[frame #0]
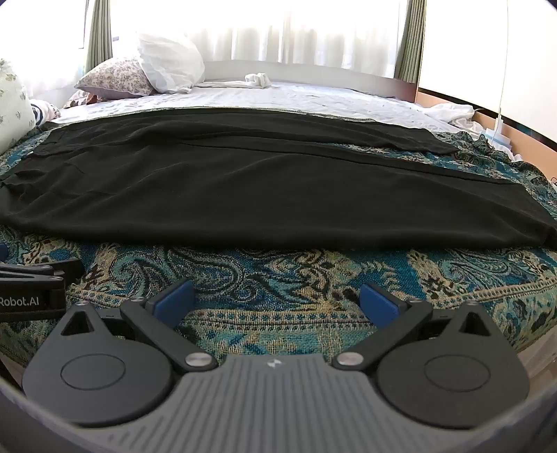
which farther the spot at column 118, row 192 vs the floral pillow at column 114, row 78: floral pillow at column 114, row 78
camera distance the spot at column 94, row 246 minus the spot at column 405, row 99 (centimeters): -134.3
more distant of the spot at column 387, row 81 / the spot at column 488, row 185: spot at column 387, row 81
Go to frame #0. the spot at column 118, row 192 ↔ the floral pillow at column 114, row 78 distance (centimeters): 106.0
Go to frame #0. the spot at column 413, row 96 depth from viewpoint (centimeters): 144.1
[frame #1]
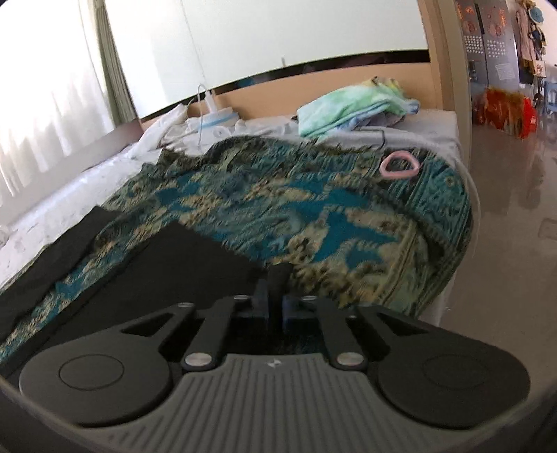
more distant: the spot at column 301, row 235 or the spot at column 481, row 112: spot at column 481, row 112
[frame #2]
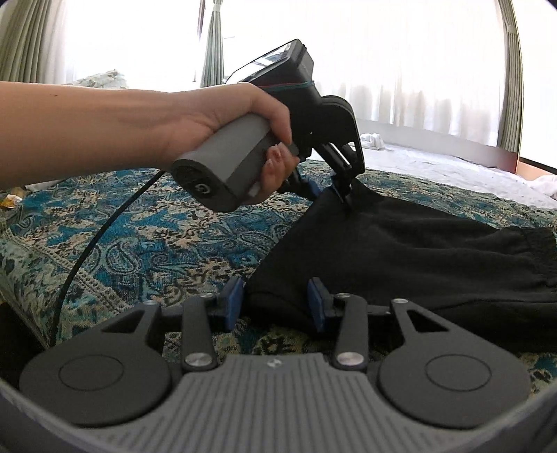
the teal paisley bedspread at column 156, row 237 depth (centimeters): 23.0
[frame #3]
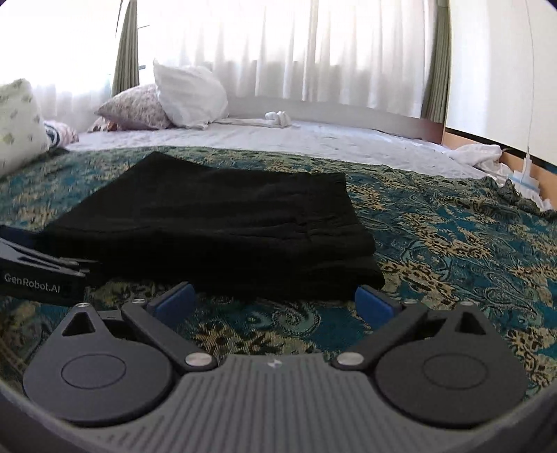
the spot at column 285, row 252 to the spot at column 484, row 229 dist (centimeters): 31.7
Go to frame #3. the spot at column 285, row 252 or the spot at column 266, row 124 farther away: spot at column 266, row 124
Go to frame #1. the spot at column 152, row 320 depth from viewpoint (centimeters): 7.4
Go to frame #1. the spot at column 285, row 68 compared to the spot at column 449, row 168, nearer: spot at column 449, row 168
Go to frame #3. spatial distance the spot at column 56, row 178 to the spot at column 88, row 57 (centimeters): 149.6
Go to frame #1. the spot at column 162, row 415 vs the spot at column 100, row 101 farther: spot at column 100, row 101
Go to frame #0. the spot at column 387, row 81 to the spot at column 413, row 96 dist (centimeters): 21.1
